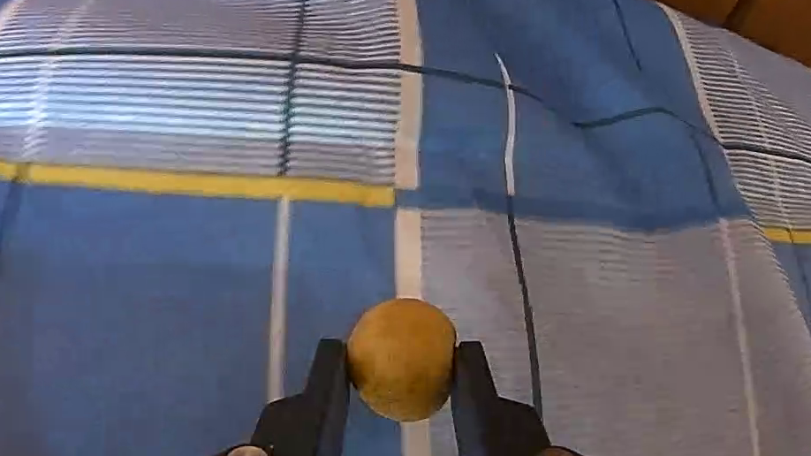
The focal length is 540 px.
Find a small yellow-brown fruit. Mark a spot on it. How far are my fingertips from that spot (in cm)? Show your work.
Where the fingertips would meet: at (395, 354), depth ≈ 13.1 cm
Small yellow-brown fruit: at (403, 341), depth ≈ 11.0 cm
Forward = object depth − fingertip depth = 11.0 − 13.1 = -2.1 cm
Right of the fingertips ≈ 0.2 cm
Down from the fingertips ≈ -0.8 cm
Straight-line distance = √(forward² + right² + down²) = √((-2.1)² + 0.2² + (-0.8)²) = 2.3 cm
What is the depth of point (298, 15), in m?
0.20
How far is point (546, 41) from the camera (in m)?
0.22
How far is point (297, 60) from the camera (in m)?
0.18
